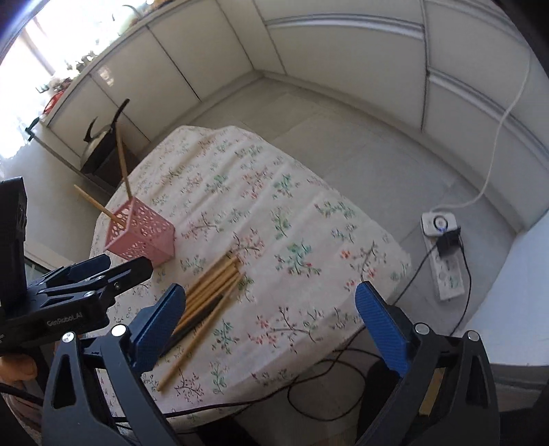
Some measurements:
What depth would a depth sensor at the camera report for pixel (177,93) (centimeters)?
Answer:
98.5
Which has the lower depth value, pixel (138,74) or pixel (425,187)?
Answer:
pixel (425,187)
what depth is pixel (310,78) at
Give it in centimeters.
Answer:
74.9
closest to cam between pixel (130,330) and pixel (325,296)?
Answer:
pixel (130,330)
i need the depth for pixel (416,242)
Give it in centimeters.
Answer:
42.9
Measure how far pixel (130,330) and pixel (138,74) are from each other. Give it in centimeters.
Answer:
131.2
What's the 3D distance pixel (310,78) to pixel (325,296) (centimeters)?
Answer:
91.0
